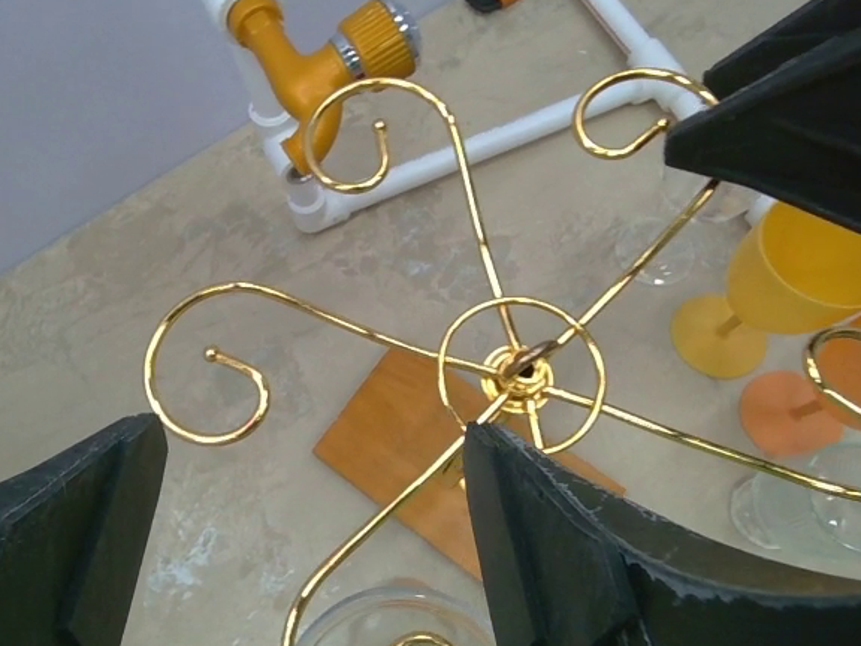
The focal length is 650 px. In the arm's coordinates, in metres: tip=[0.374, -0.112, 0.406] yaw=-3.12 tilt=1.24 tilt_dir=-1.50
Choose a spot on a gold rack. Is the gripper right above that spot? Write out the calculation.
Gold rack: at (517, 377)
Going straight down, the gripper lands at: (393, 536)
Error right in the picture ≈ 0.058 m
Error up in the picture ≈ 0.029 m
Picture right, in the arm's axes = (cos(yaw), sin(yaw)) = (cos(-3.12), sin(-3.12)) = (-1.000, -0.022)
Picture up, in the arm's axes = (-sin(yaw), cos(yaw)) = (0.022, -1.000)
Move = error right * picture right + error up * picture up = 0.058 * (-1.000, -0.022) + 0.029 * (0.022, -1.000) = (-0.057, -0.030) m
Goal = tip + move = (0.374, -0.112) + (-0.057, -0.030) = (0.317, -0.142) m
Distance to move = sqrt((-0.057)^2 + (-0.030)^2) = 0.064 m
Lined up (within 0.02 m)? 0.064 >= 0.02, so no
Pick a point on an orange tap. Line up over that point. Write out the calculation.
Orange tap: at (372, 48)
Going straight down, the gripper lands at: (393, 536)
Error right in the picture ≈ 0.011 m (measured parallel to the ground, though from here the point appears left of the landing spot)
Error up in the picture ≈ 0.189 m
Picture right, in the arm's axes = (cos(yaw), sin(yaw)) = (cos(-3.12), sin(-3.12)) = (-1.000, -0.022)
Picture up, in the arm's axes = (-sin(yaw), cos(yaw)) = (0.022, -1.000)
Move = error right * picture right + error up * picture up = 0.011 * (-1.000, -0.022) + 0.189 * (0.022, -1.000) = (-0.007, -0.189) m
Goal = tip + move = (0.374, -0.112) + (-0.007, -0.189) = (0.367, -0.301) m
Distance to move = sqrt((-0.007)^2 + (-0.189)^2) = 0.189 m
Lined up before the move (within 0.02 m)? 0.189 >= 0.02, so no
